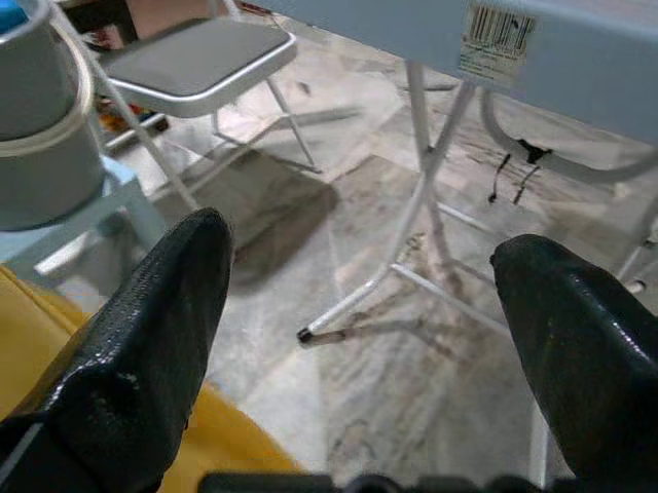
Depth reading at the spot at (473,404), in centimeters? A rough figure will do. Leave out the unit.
82
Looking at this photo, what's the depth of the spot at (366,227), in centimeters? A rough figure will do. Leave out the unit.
115
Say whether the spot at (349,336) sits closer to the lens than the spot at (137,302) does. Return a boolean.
False
